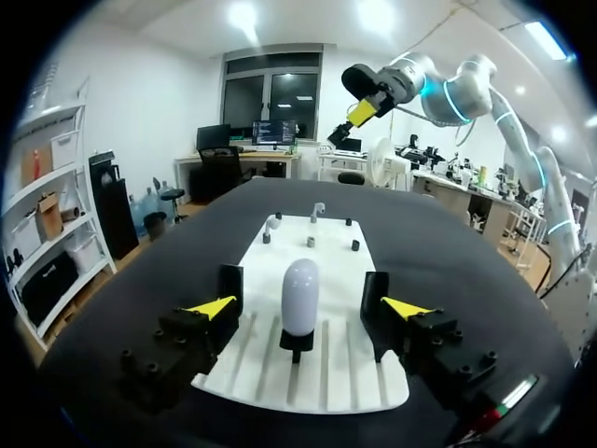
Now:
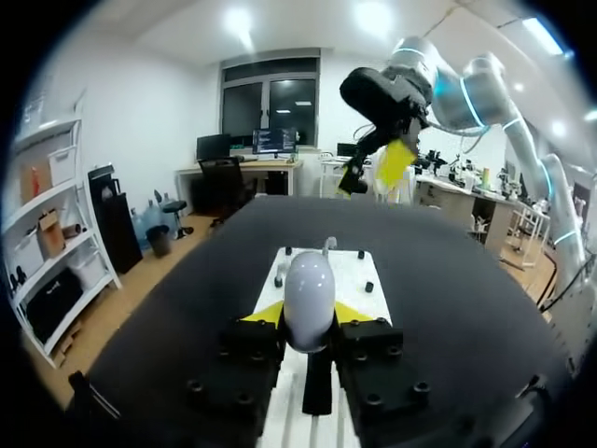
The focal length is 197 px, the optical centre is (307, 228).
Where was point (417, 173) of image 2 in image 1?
[414, 168]
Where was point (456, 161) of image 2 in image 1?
[454, 159]
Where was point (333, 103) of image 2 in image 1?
[334, 97]
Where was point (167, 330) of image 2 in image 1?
[151, 279]
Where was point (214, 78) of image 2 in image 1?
[216, 70]
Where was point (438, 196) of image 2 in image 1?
[434, 191]
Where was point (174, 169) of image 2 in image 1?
[174, 158]
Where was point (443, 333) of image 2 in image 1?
[433, 295]
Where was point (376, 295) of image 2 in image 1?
[362, 254]
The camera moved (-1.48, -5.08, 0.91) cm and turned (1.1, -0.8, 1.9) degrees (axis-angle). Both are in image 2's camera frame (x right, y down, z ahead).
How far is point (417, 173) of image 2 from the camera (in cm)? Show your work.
Match in image 1: (414, 168)
Lens distortion: too large to triangulate
Estimated depth: about 154.8 cm
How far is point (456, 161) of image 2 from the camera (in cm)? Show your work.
Match in image 1: (454, 159)
Lens distortion: too large to triangulate
Estimated depth: about 194.5 cm
